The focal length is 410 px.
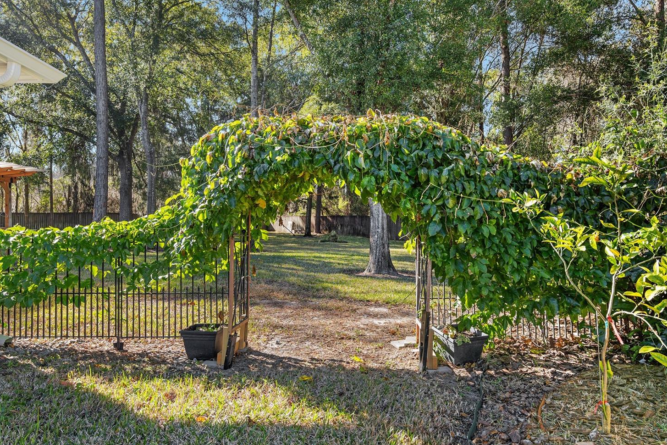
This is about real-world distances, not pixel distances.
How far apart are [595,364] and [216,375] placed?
3.89 meters

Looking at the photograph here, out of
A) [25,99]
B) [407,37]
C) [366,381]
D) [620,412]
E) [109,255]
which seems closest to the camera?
[620,412]

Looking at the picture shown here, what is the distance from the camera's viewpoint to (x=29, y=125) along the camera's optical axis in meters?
18.4

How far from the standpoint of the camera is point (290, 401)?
3.38m

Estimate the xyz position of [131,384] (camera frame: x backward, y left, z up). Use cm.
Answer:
(-366, 179, -143)

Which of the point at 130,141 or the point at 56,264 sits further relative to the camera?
the point at 130,141

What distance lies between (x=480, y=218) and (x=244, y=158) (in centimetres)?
224

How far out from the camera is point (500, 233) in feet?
12.1

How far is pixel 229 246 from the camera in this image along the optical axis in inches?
180

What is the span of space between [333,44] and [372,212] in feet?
14.2

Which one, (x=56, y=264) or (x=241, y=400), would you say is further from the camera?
(x=56, y=264)

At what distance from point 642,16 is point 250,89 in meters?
14.5

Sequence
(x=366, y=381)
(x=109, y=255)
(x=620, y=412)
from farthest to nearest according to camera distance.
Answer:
(x=109, y=255) > (x=366, y=381) > (x=620, y=412)

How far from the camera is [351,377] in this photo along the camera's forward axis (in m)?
4.03

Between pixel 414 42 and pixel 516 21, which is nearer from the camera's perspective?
pixel 414 42

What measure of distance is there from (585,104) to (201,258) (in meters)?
12.1

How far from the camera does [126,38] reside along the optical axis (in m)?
15.7

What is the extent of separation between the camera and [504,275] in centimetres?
392

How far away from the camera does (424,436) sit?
2860 millimetres

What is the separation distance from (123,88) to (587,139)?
15.9 metres

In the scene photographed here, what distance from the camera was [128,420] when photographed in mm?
2923

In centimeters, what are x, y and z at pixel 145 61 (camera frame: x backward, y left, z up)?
(-1500, 688, 590)

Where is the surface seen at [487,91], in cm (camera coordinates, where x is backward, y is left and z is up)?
(-1382, -519, 440)
